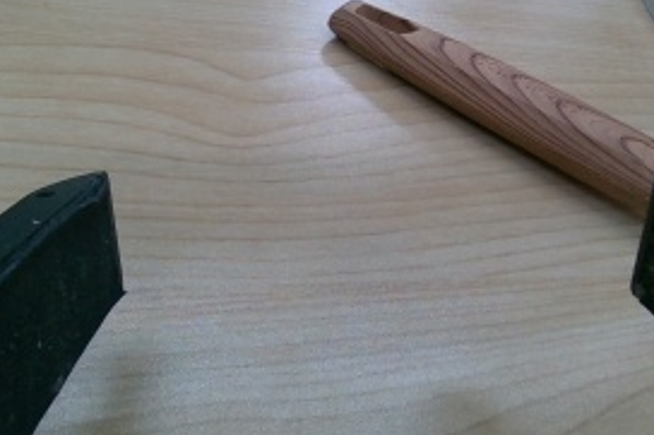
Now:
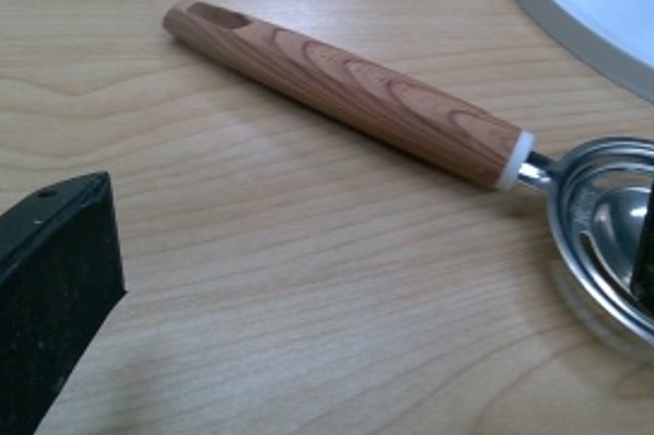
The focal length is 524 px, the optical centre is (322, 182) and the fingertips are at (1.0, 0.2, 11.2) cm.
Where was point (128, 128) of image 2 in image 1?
[296, 116]
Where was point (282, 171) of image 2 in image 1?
[441, 176]
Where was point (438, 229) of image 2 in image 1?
[597, 253]
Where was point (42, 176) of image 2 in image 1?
[217, 152]
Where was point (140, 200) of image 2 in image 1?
[309, 186]
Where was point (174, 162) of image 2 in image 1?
[338, 154]
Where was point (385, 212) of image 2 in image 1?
[542, 229]
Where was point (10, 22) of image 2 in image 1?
[186, 6]
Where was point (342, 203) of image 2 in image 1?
[501, 214]
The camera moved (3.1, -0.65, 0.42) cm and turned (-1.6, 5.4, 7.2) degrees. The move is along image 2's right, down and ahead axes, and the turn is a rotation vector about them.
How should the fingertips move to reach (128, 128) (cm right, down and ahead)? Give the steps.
Same point in image 1: (296, 116)
Lens distortion: small
Corrected for the turn = (296, 116) rotated by (1.6, -5.4, -7.2) degrees = (237, 107)
Shift in x = 237 − 128 = 109 px
Pixels from centre = 237 − 322 = -85 px
Depth = (focal length × move right − pixels from centre × move ahead) ÷ shift = (524 × 3.1 − (-85) × 0.42) ÷ 109 = (1624.4 − (-35.7)) ÷ 109 = 1660.1 ÷ 109 = 15.2 cm
Right of the camera = (x − centre x) × depth ÷ focal length = (128 − 322) × 15.2 ÷ 524 = -5.6 cm
Down from the camera = (y − centre y) × depth ÷ focal length = (128 − 182) × 15.2 ÷ 524 = -1.6 cm
From the fingertips = (right, down, depth) − fingertips = (-5.6, -1.6, 15.2) − (1.0, 0.2, 11.2) = (-6.6, -1.8, 4.0) cm
If I closed now, would that point be between the fingertips? no
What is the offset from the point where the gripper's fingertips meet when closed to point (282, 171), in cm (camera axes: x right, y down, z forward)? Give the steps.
Same point in image 1: (441, 176)
Lens distortion: small
Corrected for the turn = (441, 176) rotated by (1.6, -5.4, -7.2) degrees = (388, 150)
Shift in x = 388 − 282 = 106 px
Pixels from centre = 388 − 322 = 66 px
Depth = (focal length × move right − pixels from centre × move ahead) ÷ shift = (524 × 3.1 − 66 × 0.42) ÷ 106 = (1624.4 − 27.72) ÷ 106 = 1596.68 ÷ 106 = 15.1 cm
Right of the camera = (x − centre x) × depth ÷ focal length = (282 − 322) × 15.1 ÷ 524 = -1.2 cm
Down from the camera = (y − centre y) × depth ÷ focal length = (171 − 182) × 15.1 ÷ 524 = -0.3 cm
From the fingertips = (right, down, depth) − fingertips = (-1.2, -0.3, 15.1) − (1.0, 0.2, 11.2) = (-2.2, -0.5, 3.9) cm
If I closed now, would that point be between the fingertips? no
